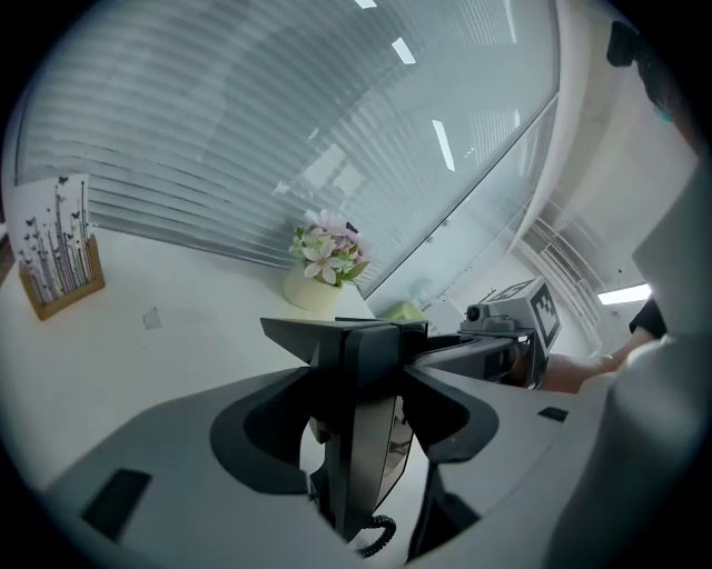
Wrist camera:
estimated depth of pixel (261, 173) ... 24.4 centimeters
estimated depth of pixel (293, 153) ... 24.4 centimeters
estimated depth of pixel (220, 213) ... 25.2 centimeters
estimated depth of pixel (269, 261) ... 39.0 centimeters
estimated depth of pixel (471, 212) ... 70.1 centimeters
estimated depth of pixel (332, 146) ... 26.4 centimeters
